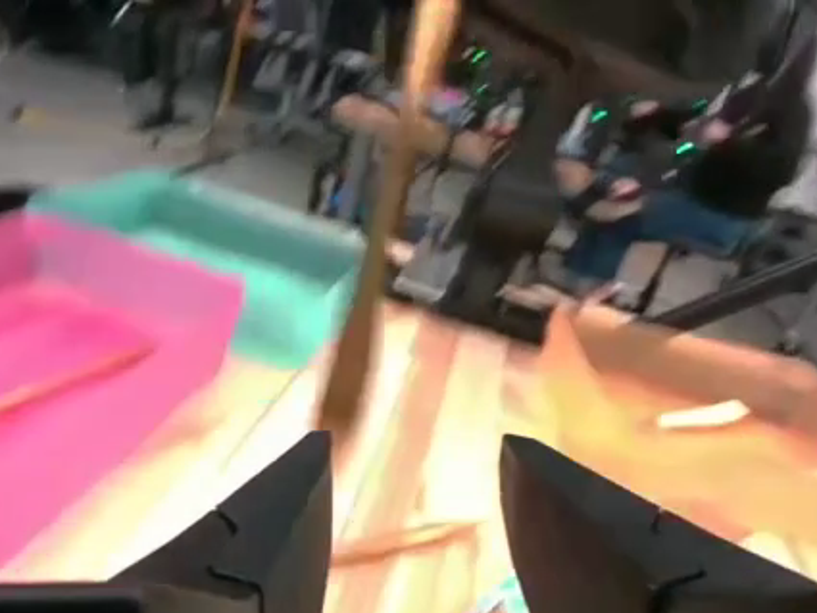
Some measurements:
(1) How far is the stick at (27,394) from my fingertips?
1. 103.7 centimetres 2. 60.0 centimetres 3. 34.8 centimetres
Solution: 3.
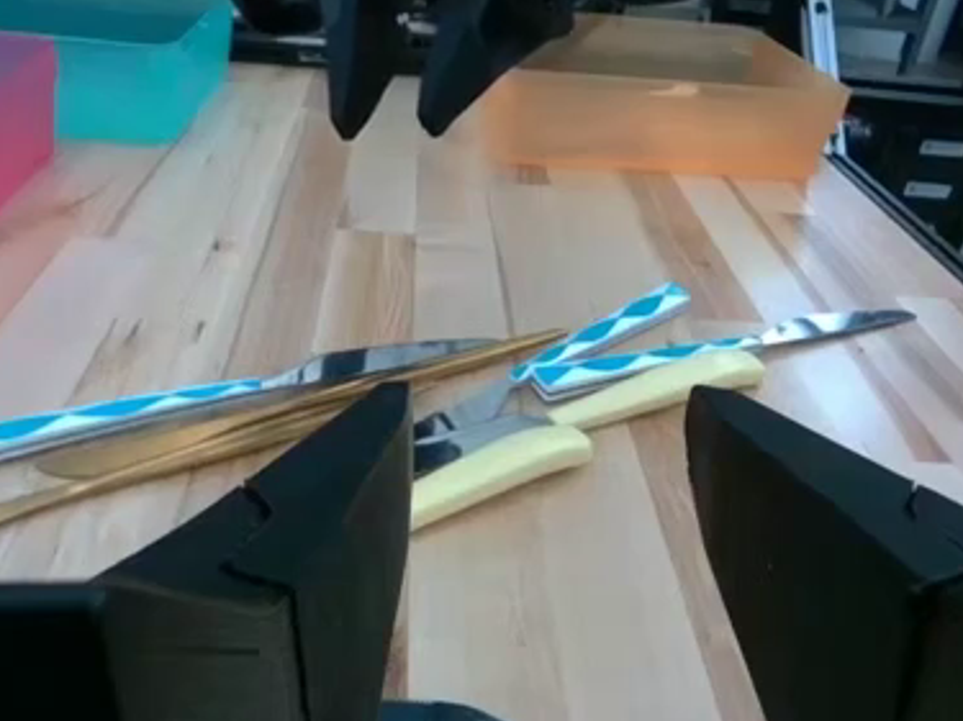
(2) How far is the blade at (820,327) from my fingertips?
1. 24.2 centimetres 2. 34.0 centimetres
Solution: 2.
